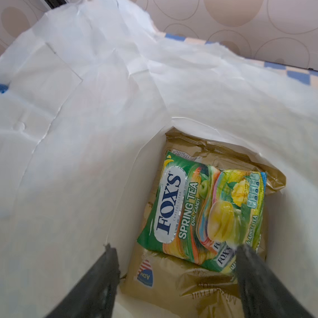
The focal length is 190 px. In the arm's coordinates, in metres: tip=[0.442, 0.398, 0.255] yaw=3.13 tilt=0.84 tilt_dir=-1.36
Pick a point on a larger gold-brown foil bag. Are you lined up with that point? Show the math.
Larger gold-brown foil bag: at (200, 293)
Where the gripper would land, going straight down: (206, 233)
Error right in the image ≈ -0.014 m
Error up in the image ≈ -0.068 m
Image right, in the arm's axes = (cos(yaw), sin(yaw)) = (cos(3.13), sin(3.13)) = (-1.000, 0.012)
Image up, in the arm's axes = (-sin(yaw), cos(yaw)) = (-0.012, -1.000)
Move = error right * image right + error up * image up = -0.014 * (-1.000, 0.012) + (-0.068) * (-0.012, -1.000) = (0.015, 0.068) m
New position = tip + move = (0.442, 0.398) + (0.015, 0.068) = (0.457, 0.466) m
Distance to move = sqrt(0.015^2 + 0.068^2) = 0.070 m
Lined up (within 0.02 m)? 0.070 >= 0.02, so no
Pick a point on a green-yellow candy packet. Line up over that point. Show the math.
Green-yellow candy packet: at (200, 212)
Where the gripper would land, going straight down: (206, 233)
Error right in the image ≈ -0.005 m
Error up in the image ≈ 0.024 m
Image right, in the arm's axes = (cos(yaw), sin(yaw)) = (cos(3.13), sin(3.13)) = (-1.000, 0.012)
Image up, in the arm's axes = (-sin(yaw), cos(yaw)) = (-0.012, -1.000)
Move = error right * image right + error up * image up = -0.005 * (-1.000, 0.012) + 0.024 * (-0.012, -1.000) = (0.005, -0.024) m
New position = tip + move = (0.442, 0.398) + (0.005, -0.024) = (0.447, 0.374) m
Distance to move = sqrt(0.005^2 + (-0.024)^2) = 0.025 m
Lined up already (within 0.02 m)? 0.025 >= 0.02, so no
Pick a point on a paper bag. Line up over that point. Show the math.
Paper bag: at (84, 121)
Where the gripper would land, going straight down: (206, 233)
Error right in the image ≈ -0.100 m
Error up in the image ≈ 0.100 m
Image right, in the arm's axes = (cos(yaw), sin(yaw)) = (cos(3.13), sin(3.13)) = (-1.000, 0.012)
Image up, in the arm's axes = (-sin(yaw), cos(yaw)) = (-0.012, -1.000)
Move = error right * image right + error up * image up = -0.100 * (-1.000, 0.012) + 0.100 * (-0.012, -1.000) = (0.099, -0.101) m
New position = tip + move = (0.442, 0.398) + (0.099, -0.101) = (0.541, 0.297) m
Distance to move = sqrt(0.099^2 + (-0.101)^2) = 0.141 m
Lined up already (within 0.02 m)? 0.141 >= 0.02, so no
